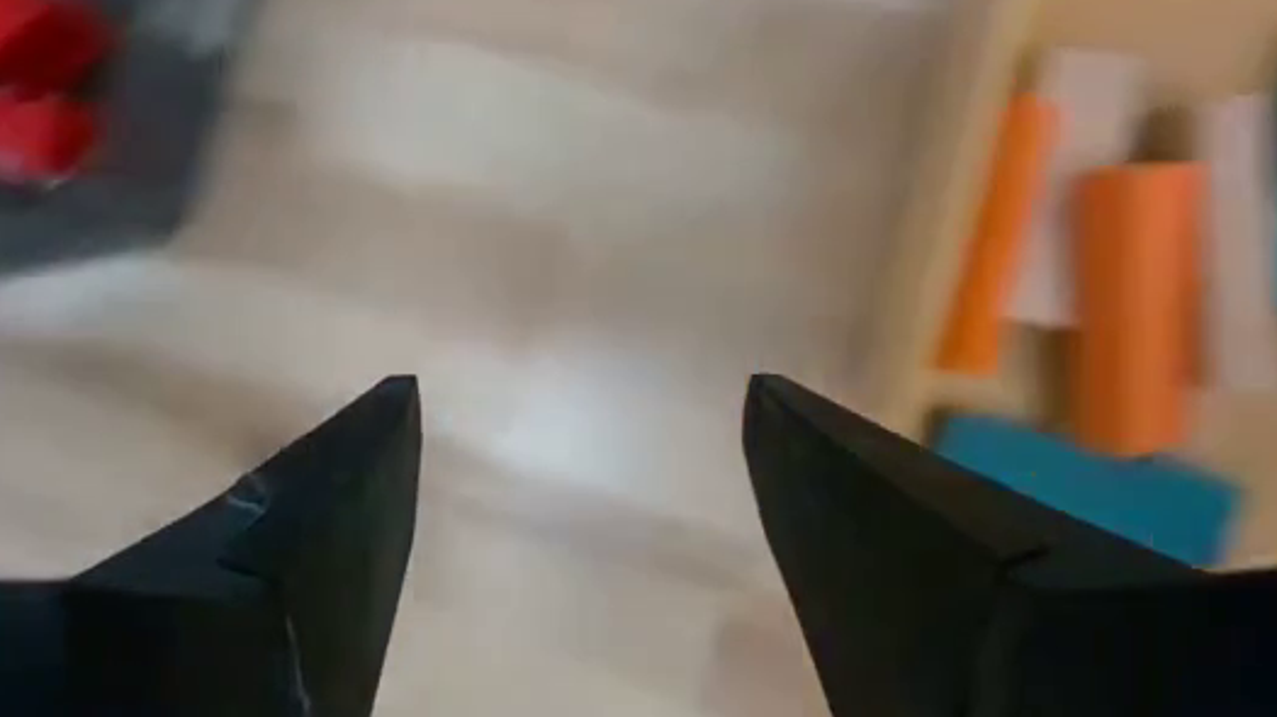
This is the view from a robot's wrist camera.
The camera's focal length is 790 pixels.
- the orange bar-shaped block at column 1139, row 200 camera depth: 19.6 centimeters.
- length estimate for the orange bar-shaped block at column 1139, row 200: 7.4 centimeters.
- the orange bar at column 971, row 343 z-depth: 21.0 centimeters.
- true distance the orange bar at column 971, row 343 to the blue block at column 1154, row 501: 6.4 centimeters.
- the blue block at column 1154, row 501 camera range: 20.8 centimeters.
